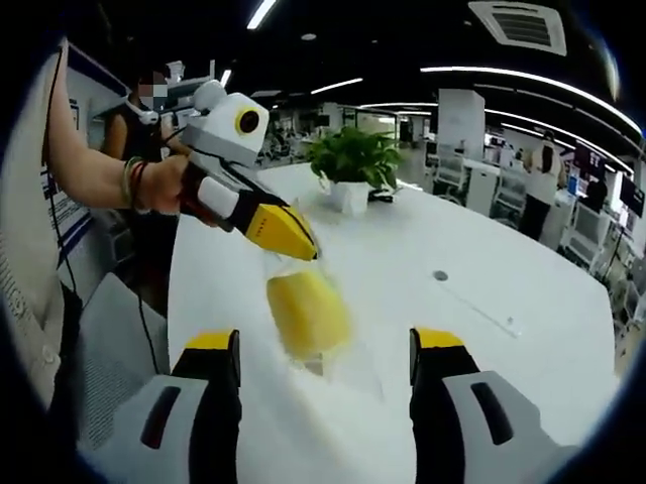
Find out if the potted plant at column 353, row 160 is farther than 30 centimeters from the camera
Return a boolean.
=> true
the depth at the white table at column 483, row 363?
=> 23.9 centimeters.
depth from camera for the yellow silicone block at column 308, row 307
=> Depth: 15.3 centimeters.
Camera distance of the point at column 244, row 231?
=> That's 14.2 centimeters.
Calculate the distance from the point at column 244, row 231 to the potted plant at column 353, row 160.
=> Somewhere around 60.1 centimeters.
